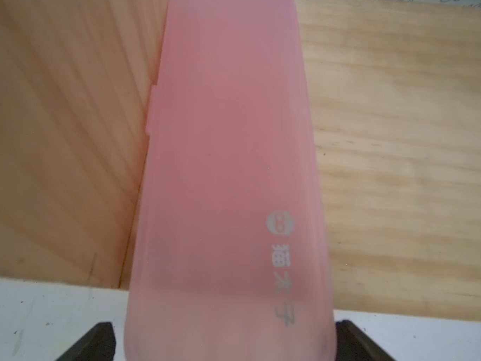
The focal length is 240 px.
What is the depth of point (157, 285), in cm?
8.5
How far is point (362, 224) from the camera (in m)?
0.113
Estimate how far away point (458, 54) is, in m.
0.153
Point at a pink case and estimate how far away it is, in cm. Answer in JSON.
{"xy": [231, 330], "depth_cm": 8.0}
